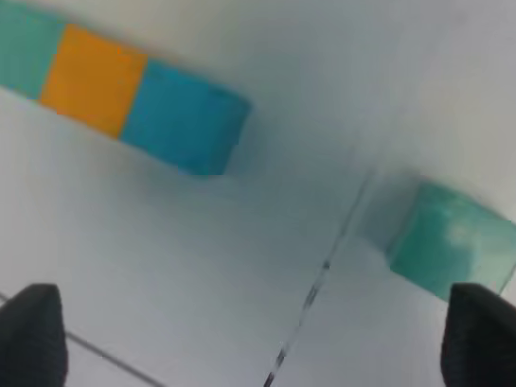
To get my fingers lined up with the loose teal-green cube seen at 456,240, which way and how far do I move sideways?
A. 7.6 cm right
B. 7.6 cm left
A
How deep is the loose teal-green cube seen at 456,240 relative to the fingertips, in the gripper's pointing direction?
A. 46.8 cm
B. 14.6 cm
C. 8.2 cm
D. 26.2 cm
C
